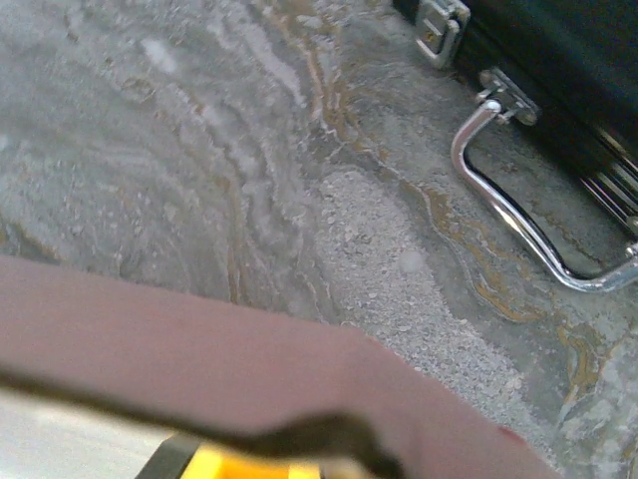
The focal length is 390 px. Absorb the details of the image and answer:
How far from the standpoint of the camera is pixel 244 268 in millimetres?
211

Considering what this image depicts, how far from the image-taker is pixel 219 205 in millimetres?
220

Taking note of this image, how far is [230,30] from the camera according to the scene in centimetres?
24.2

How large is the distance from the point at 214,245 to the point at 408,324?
11.2cm

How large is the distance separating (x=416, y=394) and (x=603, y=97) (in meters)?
0.15

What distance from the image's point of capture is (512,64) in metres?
0.17

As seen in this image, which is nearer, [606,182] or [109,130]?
[606,182]

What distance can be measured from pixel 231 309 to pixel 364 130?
0.12 meters

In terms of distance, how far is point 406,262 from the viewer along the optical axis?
0.20m

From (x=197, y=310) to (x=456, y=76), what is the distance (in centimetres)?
19.4

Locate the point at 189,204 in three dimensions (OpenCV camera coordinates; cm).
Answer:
(-7.5, -2.0, 22.2)

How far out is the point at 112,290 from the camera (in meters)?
0.21

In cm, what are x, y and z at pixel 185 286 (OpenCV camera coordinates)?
(-7.4, 2.6, 21.2)

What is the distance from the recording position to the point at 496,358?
0.622 feet

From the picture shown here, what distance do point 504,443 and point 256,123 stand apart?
209 mm

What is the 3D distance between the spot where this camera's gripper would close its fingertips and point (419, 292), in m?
0.12

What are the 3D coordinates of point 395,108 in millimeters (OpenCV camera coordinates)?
(43, -75, 221)

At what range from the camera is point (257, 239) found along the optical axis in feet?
0.70

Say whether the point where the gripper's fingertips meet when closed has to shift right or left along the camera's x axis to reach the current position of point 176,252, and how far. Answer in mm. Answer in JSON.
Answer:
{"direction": "left", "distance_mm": 81}

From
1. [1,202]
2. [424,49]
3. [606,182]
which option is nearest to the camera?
[606,182]

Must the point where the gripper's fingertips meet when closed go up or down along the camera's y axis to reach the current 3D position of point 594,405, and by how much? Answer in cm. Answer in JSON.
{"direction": "down", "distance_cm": 4.2}

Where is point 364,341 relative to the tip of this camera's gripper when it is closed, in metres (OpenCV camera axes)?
(0.021, 0.016, 0.104)

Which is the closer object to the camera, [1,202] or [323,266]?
[323,266]

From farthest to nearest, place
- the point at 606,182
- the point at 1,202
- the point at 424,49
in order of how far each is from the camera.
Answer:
the point at 1,202 → the point at 424,49 → the point at 606,182

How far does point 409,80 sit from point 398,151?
0.145 ft

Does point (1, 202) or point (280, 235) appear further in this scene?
point (1, 202)

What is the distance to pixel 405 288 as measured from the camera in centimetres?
20.1
